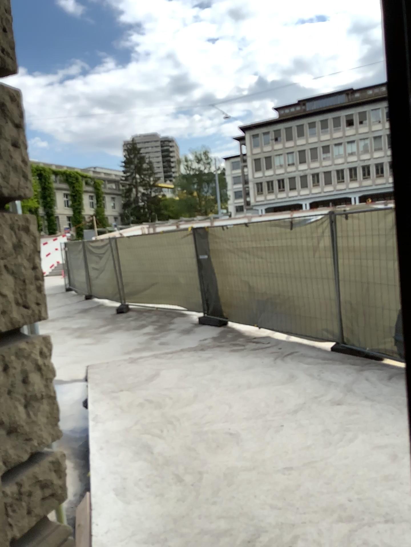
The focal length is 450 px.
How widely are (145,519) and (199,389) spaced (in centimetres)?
238

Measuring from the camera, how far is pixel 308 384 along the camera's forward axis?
184 inches

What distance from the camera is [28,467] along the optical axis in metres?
1.77

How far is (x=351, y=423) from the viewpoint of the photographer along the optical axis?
3564 millimetres

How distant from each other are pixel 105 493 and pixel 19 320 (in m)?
1.56

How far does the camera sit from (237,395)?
450 cm

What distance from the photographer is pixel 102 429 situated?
398 cm

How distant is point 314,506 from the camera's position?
244 centimetres

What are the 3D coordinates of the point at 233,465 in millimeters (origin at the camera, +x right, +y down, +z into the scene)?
(179, 1291, 3004)

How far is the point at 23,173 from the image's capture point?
5.75 feet

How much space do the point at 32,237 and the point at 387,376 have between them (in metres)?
4.16

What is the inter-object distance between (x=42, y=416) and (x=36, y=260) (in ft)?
2.07

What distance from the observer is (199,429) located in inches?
146

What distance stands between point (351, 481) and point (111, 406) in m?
2.68

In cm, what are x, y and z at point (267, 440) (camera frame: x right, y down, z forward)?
(46, 126, 338)

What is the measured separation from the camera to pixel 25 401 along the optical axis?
5.79 ft

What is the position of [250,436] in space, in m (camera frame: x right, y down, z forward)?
(0.34, 1.27, 3.48)
